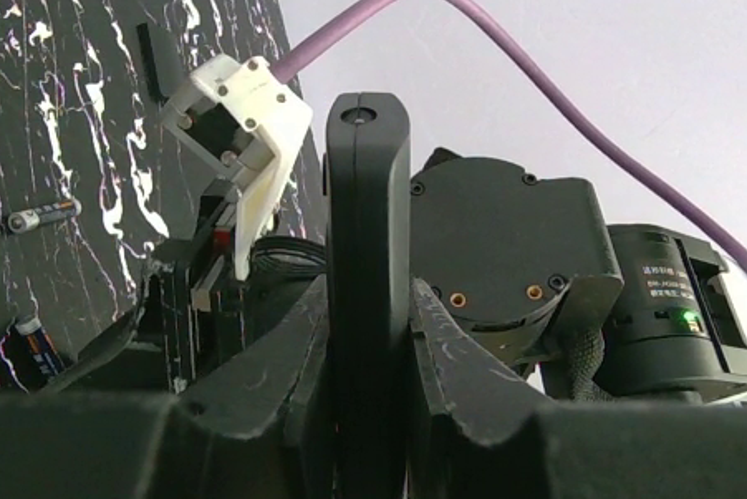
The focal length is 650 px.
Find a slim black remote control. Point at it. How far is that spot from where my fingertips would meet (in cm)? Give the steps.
Where the fingertips would meet: pixel (370, 292), depth ≈ 14.9 cm
Slim black remote control: pixel (368, 236), depth ≈ 9.3 cm
Ahead = object depth - fingertip depth = 9.3 - 14.9 = -5.6 cm
Right of the fingertips ≈ 0.0 cm
Down from the fingertips ≈ -1.5 cm
Straight-line distance = sqrt(ahead^2 + right^2 + down^2) = sqrt((-5.6)^2 + 0.0^2 + (-1.5)^2) = 5.8 cm
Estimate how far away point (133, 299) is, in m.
0.377
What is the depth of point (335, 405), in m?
0.103
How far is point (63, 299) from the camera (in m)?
0.322
